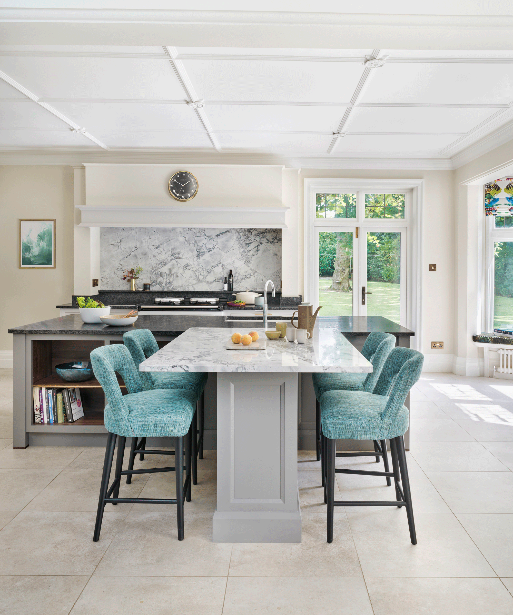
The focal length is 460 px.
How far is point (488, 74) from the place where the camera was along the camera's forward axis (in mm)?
3322

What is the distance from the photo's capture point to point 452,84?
3.51m

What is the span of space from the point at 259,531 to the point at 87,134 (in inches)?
170

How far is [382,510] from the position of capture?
2471mm

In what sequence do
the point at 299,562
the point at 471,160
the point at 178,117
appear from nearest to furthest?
the point at 299,562 → the point at 178,117 → the point at 471,160

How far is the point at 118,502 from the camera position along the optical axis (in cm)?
223

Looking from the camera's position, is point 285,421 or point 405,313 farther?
point 405,313

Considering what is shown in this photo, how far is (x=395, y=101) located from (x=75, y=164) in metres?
3.85

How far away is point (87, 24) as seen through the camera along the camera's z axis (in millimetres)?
2291

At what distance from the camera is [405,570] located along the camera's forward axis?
6.37ft

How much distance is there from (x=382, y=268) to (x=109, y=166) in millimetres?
3659

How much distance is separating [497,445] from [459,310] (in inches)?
106

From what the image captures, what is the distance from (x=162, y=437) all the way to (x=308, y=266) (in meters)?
3.31

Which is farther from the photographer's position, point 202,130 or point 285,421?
point 202,130

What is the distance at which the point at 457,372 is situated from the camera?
5.81 meters

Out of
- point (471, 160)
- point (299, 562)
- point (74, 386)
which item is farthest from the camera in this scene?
point (471, 160)

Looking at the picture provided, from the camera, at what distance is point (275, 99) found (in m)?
3.82

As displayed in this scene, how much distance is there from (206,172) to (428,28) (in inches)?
138

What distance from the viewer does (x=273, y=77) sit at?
11.1 feet

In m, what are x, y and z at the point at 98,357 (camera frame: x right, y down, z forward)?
(-0.71, 0.23, 2.10)

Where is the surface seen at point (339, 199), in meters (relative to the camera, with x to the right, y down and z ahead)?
(1.09, -1.42, 6.09)

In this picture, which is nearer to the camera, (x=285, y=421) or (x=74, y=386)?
(x=285, y=421)

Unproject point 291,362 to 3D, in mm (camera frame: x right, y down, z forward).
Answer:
(155, 243, 2041)
